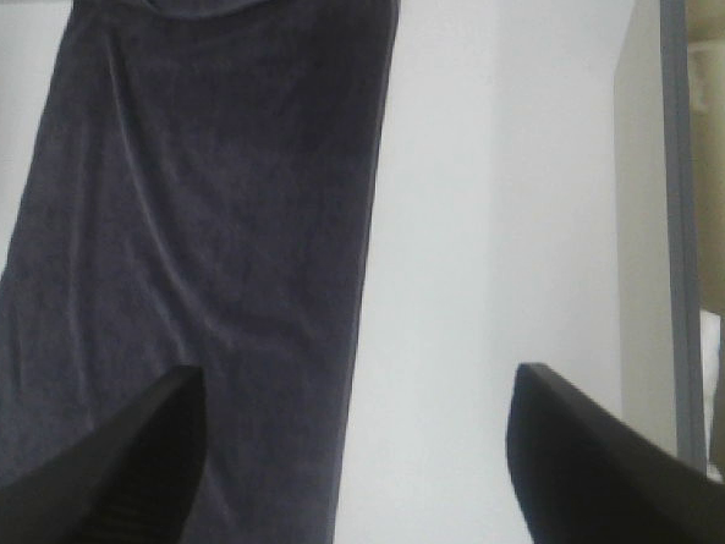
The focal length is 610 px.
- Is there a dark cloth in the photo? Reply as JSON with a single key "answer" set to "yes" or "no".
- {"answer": "yes"}
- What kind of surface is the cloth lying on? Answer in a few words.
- A plain white flat surface
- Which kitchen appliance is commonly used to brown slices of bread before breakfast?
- A toaster is commonly used to brown slices of bread.
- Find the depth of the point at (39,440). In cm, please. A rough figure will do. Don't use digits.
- fifty centimetres
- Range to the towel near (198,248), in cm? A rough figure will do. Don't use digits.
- forty-nine centimetres
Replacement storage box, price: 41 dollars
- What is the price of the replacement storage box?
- The replacement storage box costs 41 dollars.
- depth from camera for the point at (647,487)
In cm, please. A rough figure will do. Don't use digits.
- eight centimetres
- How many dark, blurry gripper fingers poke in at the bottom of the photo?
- There are two gripper fingers at the bottom of the photo.
